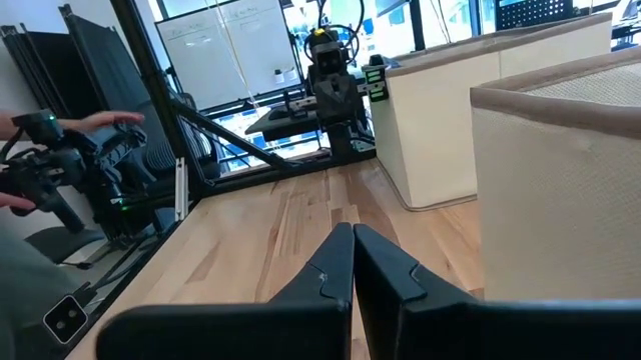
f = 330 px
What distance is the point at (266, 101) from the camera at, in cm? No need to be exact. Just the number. 361
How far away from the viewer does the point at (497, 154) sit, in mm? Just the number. 177
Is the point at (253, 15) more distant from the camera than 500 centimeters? no
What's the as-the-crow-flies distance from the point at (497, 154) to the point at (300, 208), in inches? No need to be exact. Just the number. 18
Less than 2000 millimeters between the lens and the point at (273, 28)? no
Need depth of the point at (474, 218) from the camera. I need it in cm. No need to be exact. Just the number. 43
